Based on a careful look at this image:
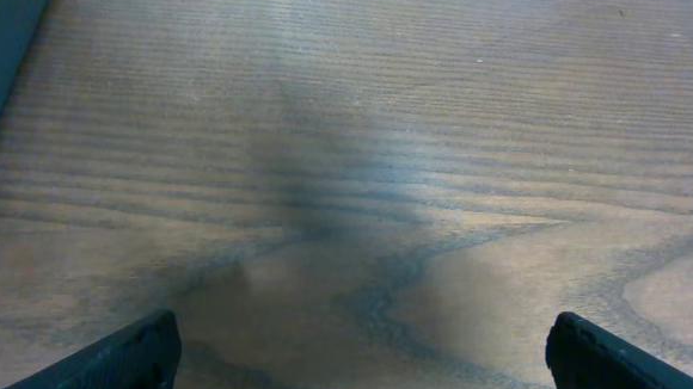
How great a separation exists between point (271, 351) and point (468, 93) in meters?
0.156

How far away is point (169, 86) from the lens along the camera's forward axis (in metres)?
0.184

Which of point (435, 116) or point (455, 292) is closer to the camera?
point (455, 292)

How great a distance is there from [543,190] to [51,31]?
24.7 cm

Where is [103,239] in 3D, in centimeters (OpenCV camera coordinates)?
(-9.6, 1.8, 15.6)

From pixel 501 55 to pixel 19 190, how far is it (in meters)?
0.238

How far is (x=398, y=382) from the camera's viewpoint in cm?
14.9

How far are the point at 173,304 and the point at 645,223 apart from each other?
22.0 cm

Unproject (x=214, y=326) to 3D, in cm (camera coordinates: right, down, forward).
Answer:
(-5.0, 5.0, 14.9)

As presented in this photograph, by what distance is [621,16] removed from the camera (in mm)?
239

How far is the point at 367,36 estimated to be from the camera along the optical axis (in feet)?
0.684

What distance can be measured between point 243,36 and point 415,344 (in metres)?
0.168

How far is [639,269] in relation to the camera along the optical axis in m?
0.177

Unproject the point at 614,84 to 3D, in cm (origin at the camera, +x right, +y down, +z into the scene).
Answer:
(15.5, -6.4, 21.7)

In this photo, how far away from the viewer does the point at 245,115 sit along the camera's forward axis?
18.3 centimetres

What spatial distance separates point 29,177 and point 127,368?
12.3 centimetres

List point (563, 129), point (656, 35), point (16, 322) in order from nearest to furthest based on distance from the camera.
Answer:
1. point (16, 322)
2. point (563, 129)
3. point (656, 35)

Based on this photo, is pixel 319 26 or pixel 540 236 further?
pixel 319 26

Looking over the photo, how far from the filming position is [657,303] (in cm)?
17.1

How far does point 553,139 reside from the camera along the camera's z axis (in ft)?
0.651

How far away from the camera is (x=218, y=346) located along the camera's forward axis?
0.146m

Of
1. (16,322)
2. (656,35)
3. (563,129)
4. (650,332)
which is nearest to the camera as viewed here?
(16,322)

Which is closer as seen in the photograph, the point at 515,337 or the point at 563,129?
the point at 515,337
